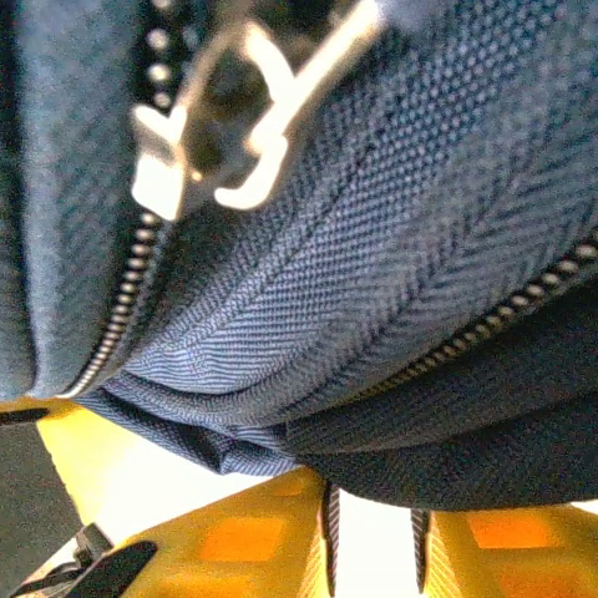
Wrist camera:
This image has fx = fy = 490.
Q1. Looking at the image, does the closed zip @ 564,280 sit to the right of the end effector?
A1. Yes

